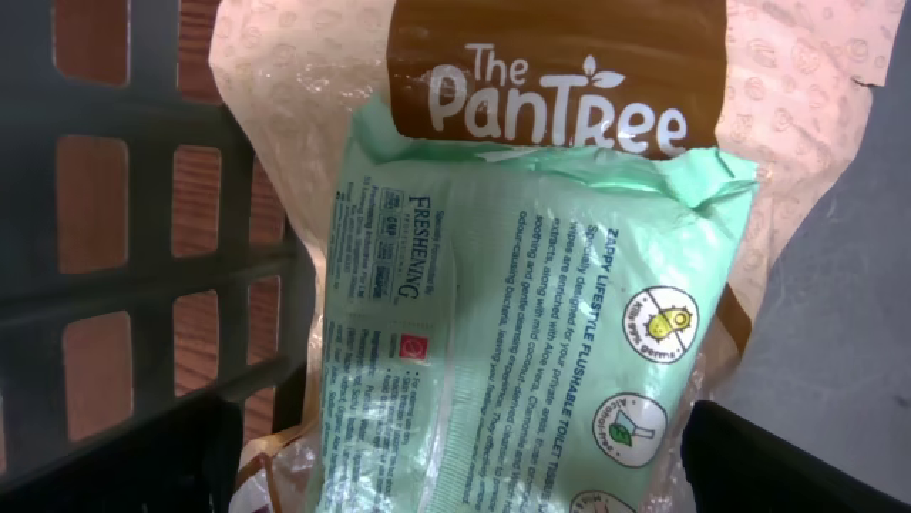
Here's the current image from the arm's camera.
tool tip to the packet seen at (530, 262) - 38 mm
